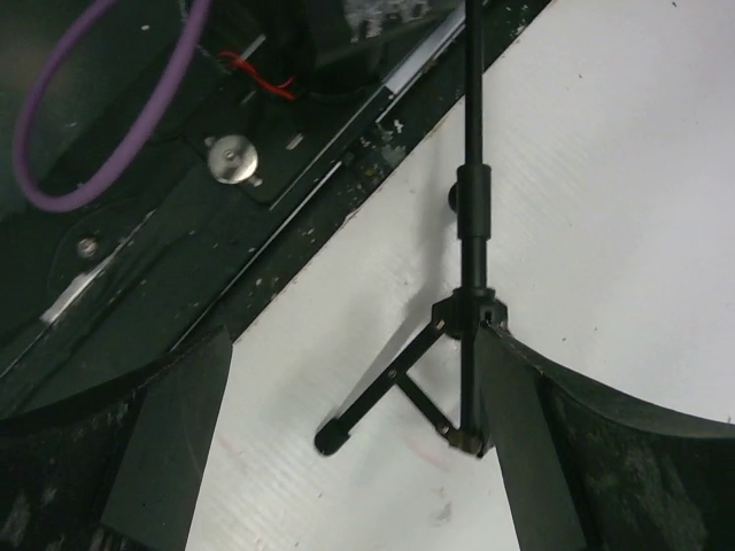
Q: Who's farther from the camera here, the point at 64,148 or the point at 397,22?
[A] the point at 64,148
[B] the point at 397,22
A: A
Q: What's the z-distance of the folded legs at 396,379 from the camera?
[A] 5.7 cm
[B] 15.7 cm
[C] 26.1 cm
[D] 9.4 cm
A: C
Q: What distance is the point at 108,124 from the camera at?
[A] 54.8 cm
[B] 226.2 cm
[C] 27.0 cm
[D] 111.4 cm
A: C
